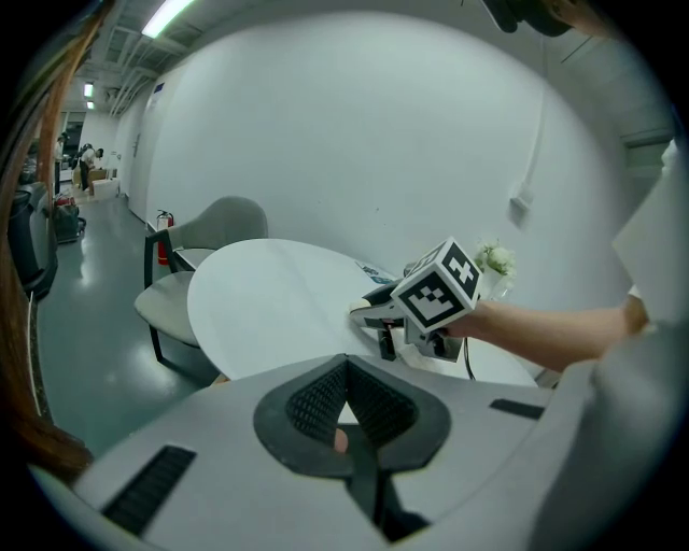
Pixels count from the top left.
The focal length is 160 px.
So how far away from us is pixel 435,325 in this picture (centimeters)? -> I'd say 16.0 cm.
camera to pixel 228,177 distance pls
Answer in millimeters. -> I'd say 744 mm.
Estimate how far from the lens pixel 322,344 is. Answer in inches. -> Roughly 9.0 in from the viewpoint.
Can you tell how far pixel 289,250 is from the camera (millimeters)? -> Roughly 476 mm from the viewpoint.
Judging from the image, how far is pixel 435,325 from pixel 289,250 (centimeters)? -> 43.4 cm
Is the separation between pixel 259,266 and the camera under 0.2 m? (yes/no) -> no
